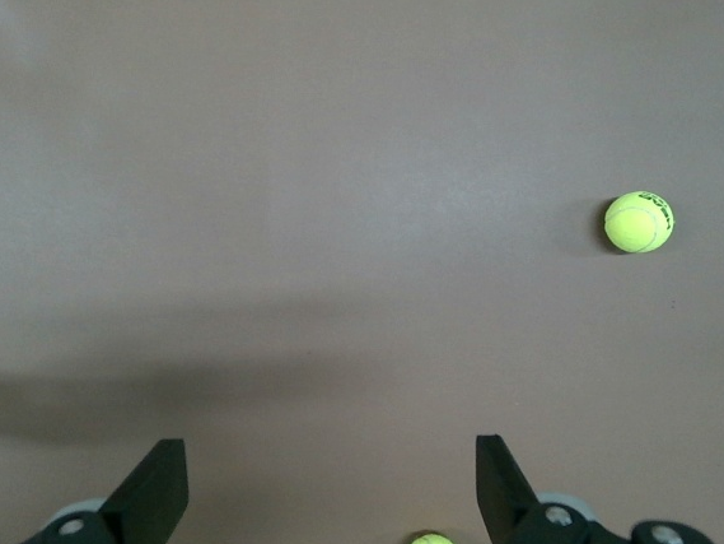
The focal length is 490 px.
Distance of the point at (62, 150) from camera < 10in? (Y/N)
N
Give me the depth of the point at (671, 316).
Roughly 22.6in
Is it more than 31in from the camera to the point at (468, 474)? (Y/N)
N
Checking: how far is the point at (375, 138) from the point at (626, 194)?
Roughly 11.2in
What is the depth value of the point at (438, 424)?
Roughly 23.2in
